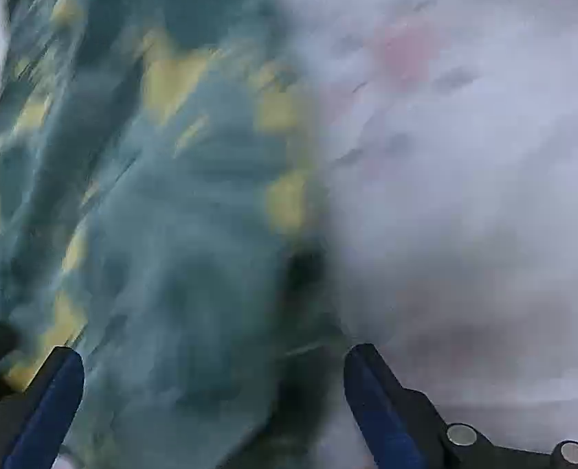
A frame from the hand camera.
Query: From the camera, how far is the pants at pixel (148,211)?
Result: about 12.4 cm
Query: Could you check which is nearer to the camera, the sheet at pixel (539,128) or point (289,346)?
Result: the sheet at pixel (539,128)
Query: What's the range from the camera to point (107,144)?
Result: about 16.2 cm
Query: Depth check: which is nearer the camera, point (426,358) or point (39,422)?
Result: point (39,422)
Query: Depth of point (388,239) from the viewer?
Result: about 10.1 cm
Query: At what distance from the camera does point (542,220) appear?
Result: about 7.8 cm
